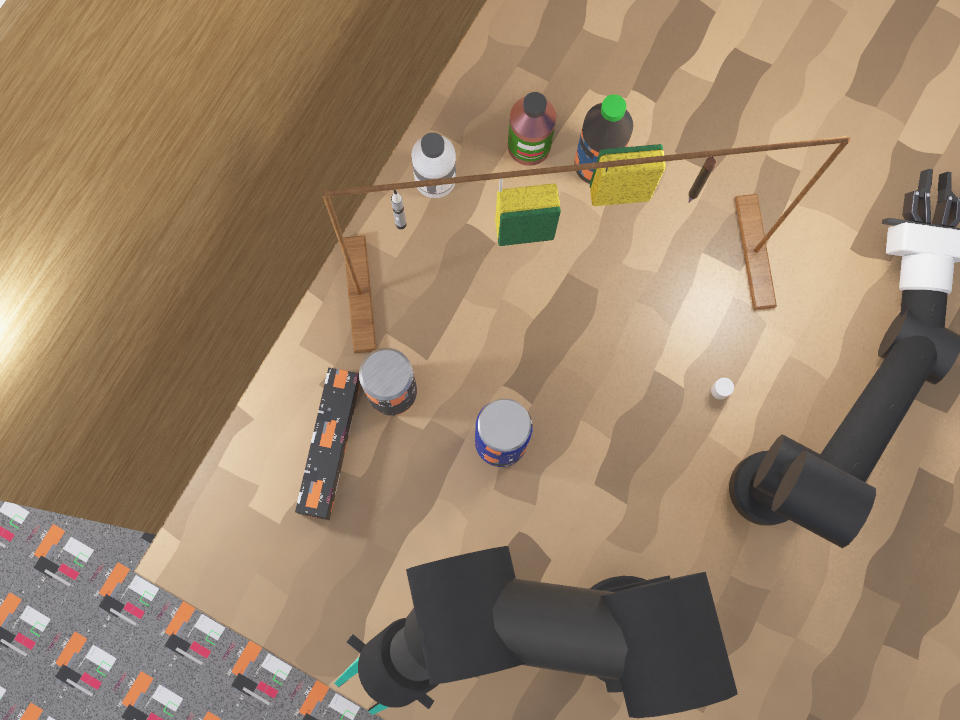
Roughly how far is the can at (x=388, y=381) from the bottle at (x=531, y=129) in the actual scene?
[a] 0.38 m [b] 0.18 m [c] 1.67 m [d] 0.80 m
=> a
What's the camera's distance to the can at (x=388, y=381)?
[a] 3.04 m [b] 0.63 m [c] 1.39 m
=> c
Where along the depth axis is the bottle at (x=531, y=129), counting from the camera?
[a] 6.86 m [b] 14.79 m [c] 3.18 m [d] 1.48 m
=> d
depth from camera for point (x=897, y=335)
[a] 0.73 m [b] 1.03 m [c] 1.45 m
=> c
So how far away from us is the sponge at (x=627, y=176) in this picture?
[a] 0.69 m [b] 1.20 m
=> b
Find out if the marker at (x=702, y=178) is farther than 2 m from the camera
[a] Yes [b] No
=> b
